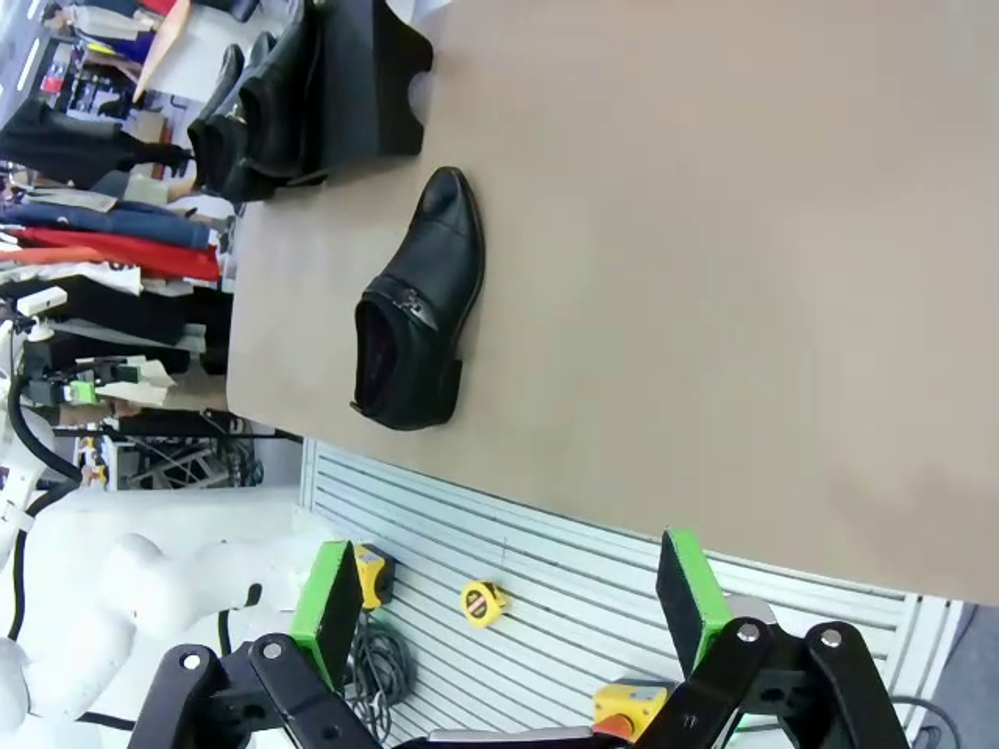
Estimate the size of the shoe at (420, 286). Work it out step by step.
Physical size: about 27.5 cm
Edge pixels: (390, 426), (447, 167)
Size in the image = sqrt((447 - 390)^2 + (426 - 167)^2) = 265 px
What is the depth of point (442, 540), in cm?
78.9
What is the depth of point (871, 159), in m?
0.318
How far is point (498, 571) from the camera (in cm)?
71.9
